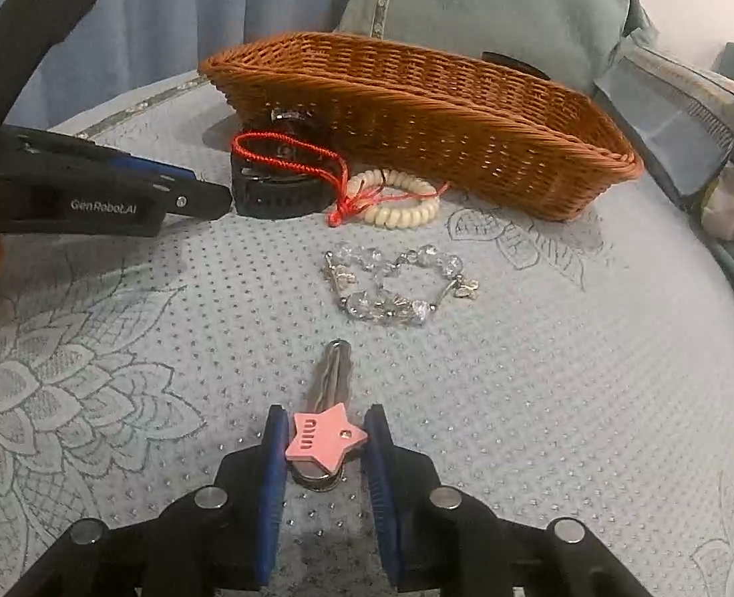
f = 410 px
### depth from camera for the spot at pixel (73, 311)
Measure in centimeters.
14.6 centimeters

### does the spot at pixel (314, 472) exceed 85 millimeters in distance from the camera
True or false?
true

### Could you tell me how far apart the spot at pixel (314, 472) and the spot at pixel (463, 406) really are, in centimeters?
5.9 centimeters

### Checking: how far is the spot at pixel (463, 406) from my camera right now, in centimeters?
13.9 centimeters

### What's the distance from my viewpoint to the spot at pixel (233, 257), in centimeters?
18.2 centimeters

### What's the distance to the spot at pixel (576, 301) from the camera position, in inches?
7.6 inches

